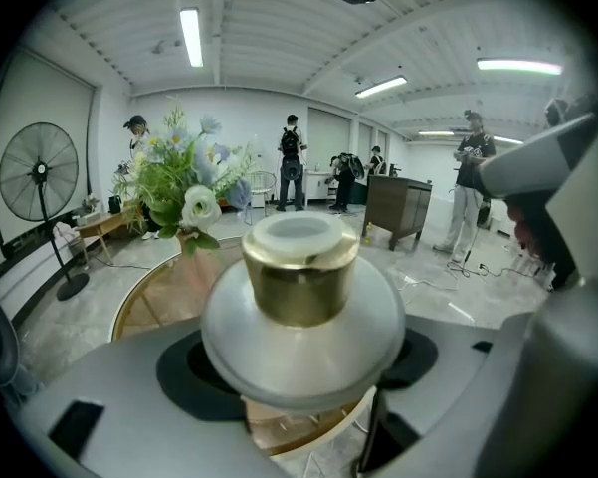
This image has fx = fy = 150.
what is distance of pixel (x=293, y=203) to the camera
[1] 6.92m [2] 3.48m
2
Work out how far the dark cabinet at (x=394, y=206) is from the camera's viewpoint.
[1] 1.34m [2] 2.46m
1
Not the pixel distance, the real one: how far is the dark cabinet at (x=394, y=206) from pixel (x=316, y=144)?
[1] 1.99m [2] 3.05m
2
What is the true 3D distance from pixel (x=264, y=191) to pixel (x=337, y=146)?
[1] 1.46m [2] 3.02m
2
State how much farther from the camera pixel (x=337, y=146) is than pixel (x=238, y=137).
[1] 1.13m [2] 2.33m
1
